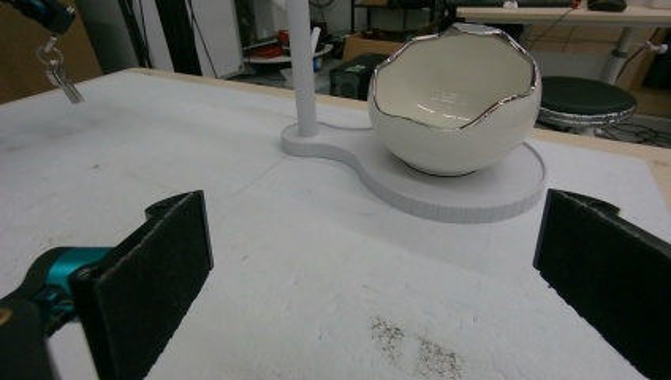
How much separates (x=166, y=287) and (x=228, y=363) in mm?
127

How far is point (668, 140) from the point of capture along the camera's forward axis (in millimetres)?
1831

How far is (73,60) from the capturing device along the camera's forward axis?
1.628m

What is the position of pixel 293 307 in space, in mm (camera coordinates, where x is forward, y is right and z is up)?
(202, -24, -69)

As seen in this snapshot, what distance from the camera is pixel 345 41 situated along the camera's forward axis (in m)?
2.550

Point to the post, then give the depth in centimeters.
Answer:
(301, 64), 31.9 centimeters

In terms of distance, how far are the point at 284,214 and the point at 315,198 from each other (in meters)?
0.032

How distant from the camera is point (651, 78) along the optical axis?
1.997m

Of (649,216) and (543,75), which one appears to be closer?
(649,216)

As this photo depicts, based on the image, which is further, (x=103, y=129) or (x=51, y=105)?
(x=51, y=105)

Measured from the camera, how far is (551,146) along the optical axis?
0.353 meters

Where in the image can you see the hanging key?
(62, 78)

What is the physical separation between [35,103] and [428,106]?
56.5 centimetres

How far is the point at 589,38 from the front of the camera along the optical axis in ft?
5.091

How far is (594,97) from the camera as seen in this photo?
100.7 centimetres

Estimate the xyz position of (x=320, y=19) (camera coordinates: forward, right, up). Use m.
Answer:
(3.124, -0.125, 1.561)

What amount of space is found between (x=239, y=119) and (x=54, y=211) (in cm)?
21.9

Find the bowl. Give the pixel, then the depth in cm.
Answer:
[454,102], 30.3 cm

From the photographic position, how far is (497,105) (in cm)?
22.5
